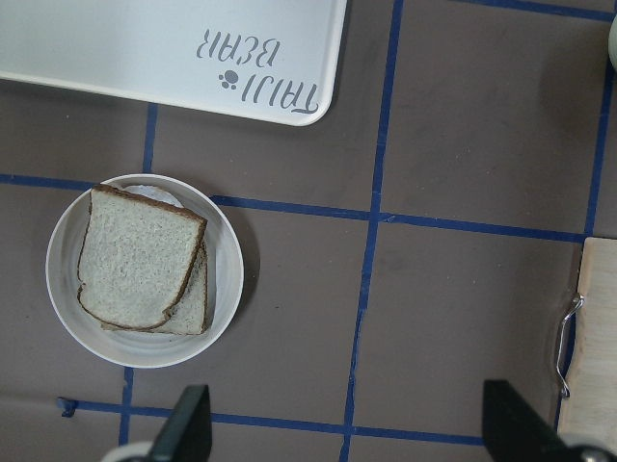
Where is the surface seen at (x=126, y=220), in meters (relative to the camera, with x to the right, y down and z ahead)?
(-0.175, -0.010, 0.427)

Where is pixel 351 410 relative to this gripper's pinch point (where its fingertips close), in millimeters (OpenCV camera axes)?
(33, 141, 335)

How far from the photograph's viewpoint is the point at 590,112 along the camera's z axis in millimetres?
481

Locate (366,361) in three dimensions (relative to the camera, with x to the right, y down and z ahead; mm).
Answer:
(62, 143, 492)

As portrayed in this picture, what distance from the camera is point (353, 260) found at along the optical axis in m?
0.484

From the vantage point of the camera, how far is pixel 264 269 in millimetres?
484

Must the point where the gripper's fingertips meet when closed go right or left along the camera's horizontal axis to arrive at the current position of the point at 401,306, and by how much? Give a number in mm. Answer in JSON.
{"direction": "right", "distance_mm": 87}

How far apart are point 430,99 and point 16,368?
1.741ft

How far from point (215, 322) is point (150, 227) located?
0.401 ft

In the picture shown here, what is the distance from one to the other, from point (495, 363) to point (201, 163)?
38.8cm

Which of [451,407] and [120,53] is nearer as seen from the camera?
[120,53]

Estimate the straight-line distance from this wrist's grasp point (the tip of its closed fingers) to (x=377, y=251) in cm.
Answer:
33.2

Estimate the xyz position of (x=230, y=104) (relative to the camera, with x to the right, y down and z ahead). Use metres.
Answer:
(-0.083, -0.132, 0.468)

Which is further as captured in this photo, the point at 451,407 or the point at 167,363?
the point at 451,407

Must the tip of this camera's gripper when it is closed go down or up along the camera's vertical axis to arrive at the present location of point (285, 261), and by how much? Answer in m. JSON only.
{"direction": "up", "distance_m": 0.025}

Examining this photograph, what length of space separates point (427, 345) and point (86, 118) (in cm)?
43.7

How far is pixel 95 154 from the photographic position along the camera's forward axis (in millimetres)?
471

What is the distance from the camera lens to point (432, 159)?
479mm

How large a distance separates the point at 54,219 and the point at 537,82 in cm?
53.5

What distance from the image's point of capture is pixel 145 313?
17.80 inches

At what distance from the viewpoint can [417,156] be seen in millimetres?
479

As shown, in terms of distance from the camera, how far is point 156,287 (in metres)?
0.445

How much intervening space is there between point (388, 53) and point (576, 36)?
20.3 centimetres

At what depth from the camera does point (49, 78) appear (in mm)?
462
